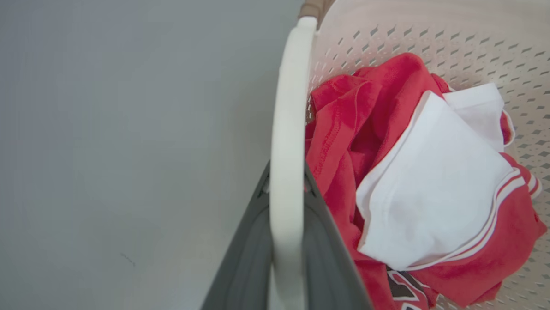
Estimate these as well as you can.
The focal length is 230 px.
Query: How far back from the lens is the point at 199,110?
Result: 20.0 centimeters.
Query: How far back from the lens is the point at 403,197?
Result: 14.7 centimeters.
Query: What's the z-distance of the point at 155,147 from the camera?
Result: 19.3 centimeters.
